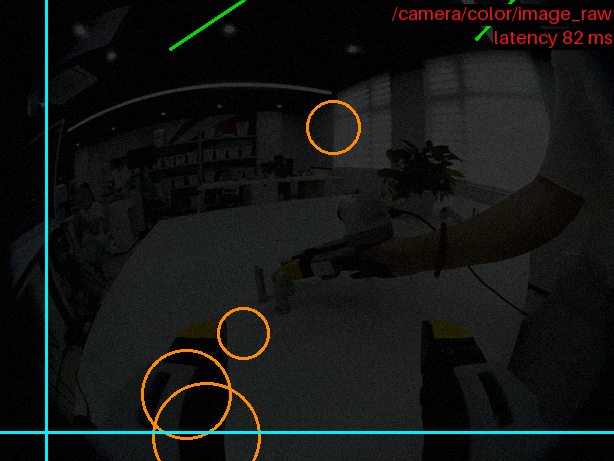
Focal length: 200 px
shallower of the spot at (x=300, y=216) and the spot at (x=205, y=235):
the spot at (x=205, y=235)
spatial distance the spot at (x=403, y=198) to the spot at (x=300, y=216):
47.7 cm
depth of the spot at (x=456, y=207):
111.3 cm
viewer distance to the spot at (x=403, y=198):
87.6 cm
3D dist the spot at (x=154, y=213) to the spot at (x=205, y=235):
375.4 cm
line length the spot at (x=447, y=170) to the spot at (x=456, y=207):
51.3 cm
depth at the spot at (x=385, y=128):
299.8 cm
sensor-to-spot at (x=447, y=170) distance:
73.6 cm
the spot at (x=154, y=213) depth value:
297.2 cm
